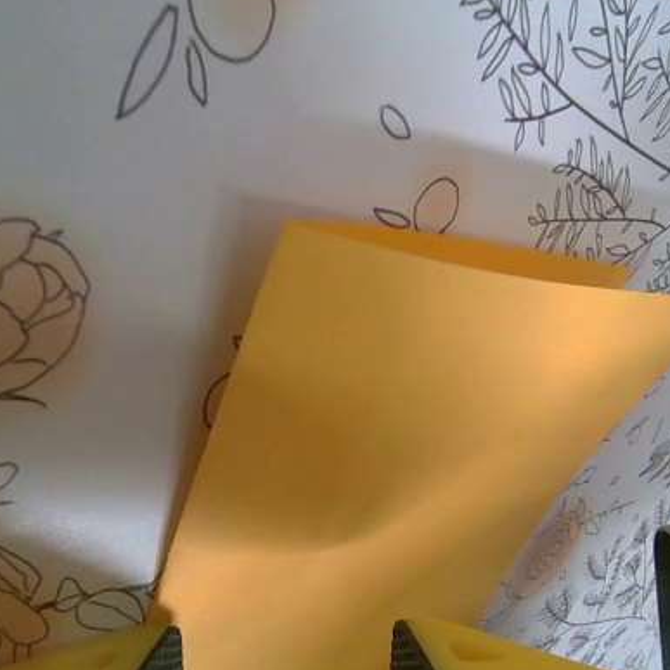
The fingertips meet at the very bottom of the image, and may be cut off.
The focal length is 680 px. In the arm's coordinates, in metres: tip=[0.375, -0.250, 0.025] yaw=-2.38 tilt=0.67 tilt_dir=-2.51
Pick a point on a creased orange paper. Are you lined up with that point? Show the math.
Creased orange paper: pixel (416, 400)
Going straight down, the gripper lands at: (244, 608)
Error right in the picture ≈ 0.028 m
Error up in the picture ≈ 0.027 m
Picture right, in the arm's axes = (cos(yaw), sin(yaw)) = (cos(-2.38), sin(-2.38)) = (-0.724, -0.690)
Picture up, in the arm's axes = (-sin(yaw), cos(yaw)) = (0.690, -0.724)
Move = error right × picture right + error up × picture up = 0.028 × (-0.724, -0.690) + 0.027 × (0.690, -0.724) = (-0.002, -0.039) m
New position = tip + move = (0.375, -0.250) + (-0.002, -0.039) = (0.373, -0.289) m
Distance to move = √((-0.002)² + (-0.039)²) = 0.039 m
Lined up (within 0.02 m)? 0.039 ≥ 0.02, so no
